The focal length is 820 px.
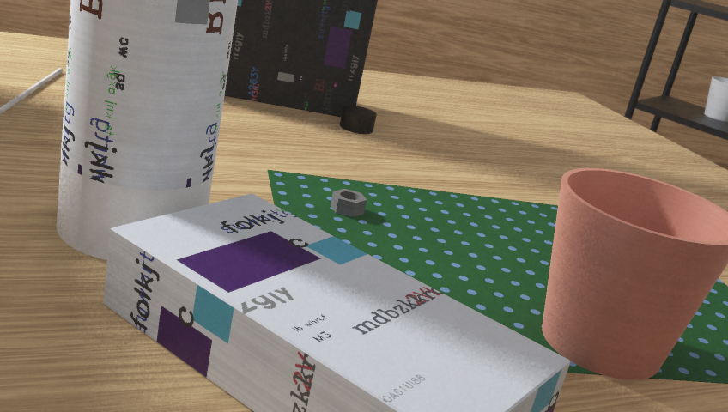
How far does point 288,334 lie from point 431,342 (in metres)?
0.056

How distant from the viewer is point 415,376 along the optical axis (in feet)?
0.954

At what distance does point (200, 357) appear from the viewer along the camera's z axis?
0.329 meters

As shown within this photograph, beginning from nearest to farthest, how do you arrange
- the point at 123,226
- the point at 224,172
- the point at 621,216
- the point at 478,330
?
the point at 478,330
the point at 123,226
the point at 621,216
the point at 224,172

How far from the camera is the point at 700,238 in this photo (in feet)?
1.356

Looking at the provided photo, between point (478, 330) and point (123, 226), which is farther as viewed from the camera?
point (123, 226)

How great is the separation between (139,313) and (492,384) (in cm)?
15.3

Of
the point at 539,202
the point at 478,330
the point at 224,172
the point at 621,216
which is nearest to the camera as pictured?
the point at 478,330

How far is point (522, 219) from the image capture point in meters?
0.569

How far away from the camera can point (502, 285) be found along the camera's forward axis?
0.465 meters

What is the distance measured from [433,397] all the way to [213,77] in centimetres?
19.1

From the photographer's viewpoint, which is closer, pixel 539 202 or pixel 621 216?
pixel 621 216

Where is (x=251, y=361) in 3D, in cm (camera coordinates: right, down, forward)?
(-4.3, 5.9, 31.0)

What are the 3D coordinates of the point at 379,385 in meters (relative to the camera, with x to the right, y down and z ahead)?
(0.005, 0.062, 0.281)

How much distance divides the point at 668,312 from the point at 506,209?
21.5 centimetres

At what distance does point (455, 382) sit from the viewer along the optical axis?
29.3cm

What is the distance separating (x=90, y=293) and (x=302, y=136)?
0.297 meters

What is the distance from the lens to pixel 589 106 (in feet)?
3.166

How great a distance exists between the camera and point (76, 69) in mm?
376

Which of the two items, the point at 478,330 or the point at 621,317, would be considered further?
the point at 621,317

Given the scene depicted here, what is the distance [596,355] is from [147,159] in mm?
233

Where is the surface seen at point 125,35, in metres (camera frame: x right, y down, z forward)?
(-0.105, -0.075, 0.360)

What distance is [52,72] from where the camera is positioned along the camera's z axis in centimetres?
65.2
